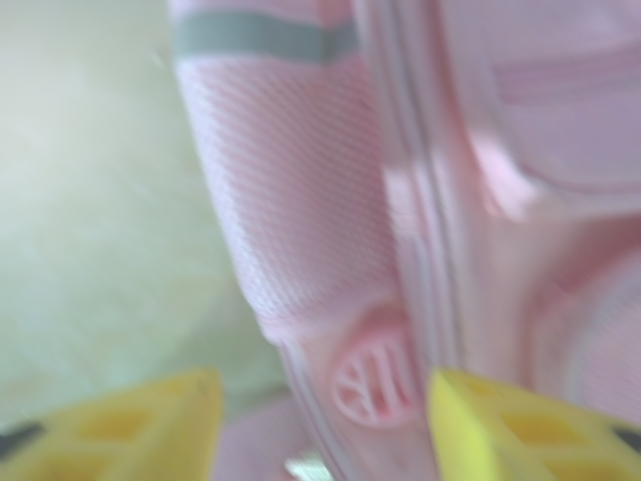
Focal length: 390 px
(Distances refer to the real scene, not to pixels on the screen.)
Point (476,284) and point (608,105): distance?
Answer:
5.9 cm
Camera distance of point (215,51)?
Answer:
9.6 cm
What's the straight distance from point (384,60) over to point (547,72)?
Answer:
4.3 cm
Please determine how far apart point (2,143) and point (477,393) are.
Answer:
14.9 cm
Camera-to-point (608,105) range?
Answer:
10.4 cm
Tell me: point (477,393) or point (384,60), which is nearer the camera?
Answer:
point (477,393)
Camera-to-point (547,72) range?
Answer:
10.2 cm
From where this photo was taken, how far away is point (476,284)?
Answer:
10.9 cm
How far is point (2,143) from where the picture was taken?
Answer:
12.0 cm
